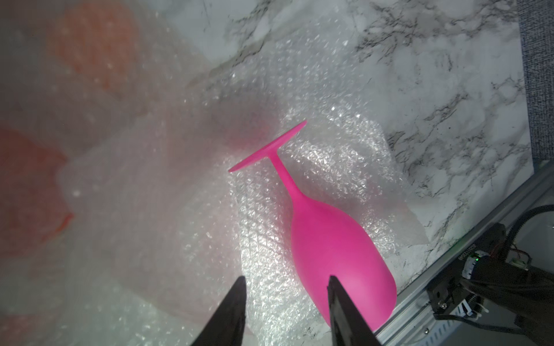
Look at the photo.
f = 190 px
- range delta point column 478, row 152 minus point column 352, row 250: 17.7 centimetres
- range delta point column 493, row 88 minus point column 373, row 114: 7.2 centimetres
- range delta point column 237, row 117 minus point column 341, row 323: 12.6 centimetres
- estimated depth of point column 125, row 272: 17.6 centimetres
- distance between point column 493, row 88 and point column 352, row 250: 38.9 centimetres
